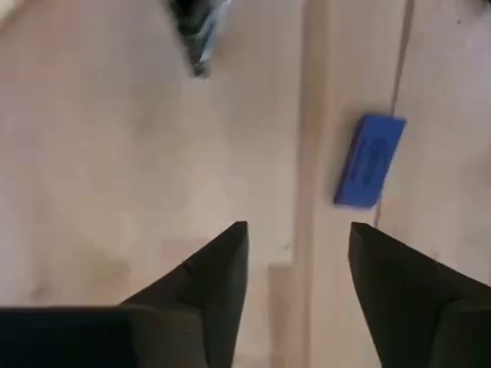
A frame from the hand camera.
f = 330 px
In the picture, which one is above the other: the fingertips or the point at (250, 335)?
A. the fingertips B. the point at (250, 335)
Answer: A
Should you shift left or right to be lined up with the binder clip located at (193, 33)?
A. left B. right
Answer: A
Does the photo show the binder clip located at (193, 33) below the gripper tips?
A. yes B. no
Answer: B
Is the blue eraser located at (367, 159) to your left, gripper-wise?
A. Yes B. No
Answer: B
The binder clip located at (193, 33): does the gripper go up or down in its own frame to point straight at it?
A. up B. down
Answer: A
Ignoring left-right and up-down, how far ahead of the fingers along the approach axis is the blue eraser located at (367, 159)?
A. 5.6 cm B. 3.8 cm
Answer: A
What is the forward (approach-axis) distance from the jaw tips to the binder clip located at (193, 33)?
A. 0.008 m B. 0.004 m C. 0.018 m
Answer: C
